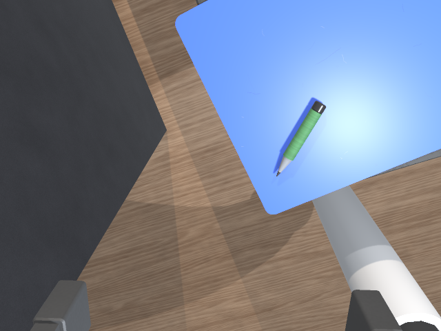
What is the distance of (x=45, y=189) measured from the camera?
44.4cm

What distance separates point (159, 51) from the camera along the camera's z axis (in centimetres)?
97.6

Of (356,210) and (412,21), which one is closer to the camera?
(412,21)

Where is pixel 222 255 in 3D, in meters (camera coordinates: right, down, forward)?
(0.006, 0.290, 1.204)

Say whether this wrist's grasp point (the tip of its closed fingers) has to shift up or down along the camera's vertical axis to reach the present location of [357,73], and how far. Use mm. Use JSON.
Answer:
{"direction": "up", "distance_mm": 137}

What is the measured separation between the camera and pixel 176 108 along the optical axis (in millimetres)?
1031

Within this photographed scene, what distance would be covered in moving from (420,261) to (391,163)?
3.175ft

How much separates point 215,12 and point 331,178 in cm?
21.1

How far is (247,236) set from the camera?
46.25 inches

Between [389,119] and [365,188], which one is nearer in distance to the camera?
[389,119]

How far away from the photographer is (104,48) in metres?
0.78

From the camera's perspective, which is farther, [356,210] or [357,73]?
[356,210]

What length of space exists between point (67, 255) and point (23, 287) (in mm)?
83

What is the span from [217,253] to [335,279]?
398mm

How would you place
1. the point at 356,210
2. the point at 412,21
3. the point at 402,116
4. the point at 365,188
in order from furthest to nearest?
the point at 365,188 → the point at 356,210 → the point at 402,116 → the point at 412,21

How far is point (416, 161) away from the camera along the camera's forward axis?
39.6 centimetres

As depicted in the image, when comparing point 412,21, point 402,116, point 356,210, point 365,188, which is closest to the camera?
point 412,21

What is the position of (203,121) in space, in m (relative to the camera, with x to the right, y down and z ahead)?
(-0.048, -0.123, 1.042)

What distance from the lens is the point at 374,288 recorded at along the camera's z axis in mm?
507

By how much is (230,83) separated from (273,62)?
1.83 inches

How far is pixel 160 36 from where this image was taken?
0.96m

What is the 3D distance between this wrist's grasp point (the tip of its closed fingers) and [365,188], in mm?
1071

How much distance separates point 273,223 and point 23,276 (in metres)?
0.87

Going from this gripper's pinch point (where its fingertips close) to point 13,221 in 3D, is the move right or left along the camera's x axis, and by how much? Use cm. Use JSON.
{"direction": "left", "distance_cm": 21.1}

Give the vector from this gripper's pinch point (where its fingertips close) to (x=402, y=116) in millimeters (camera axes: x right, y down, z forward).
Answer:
(187, -97, 257)

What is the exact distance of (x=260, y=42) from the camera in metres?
0.35

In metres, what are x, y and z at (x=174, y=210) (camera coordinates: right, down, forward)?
(-0.142, 0.140, 1.150)
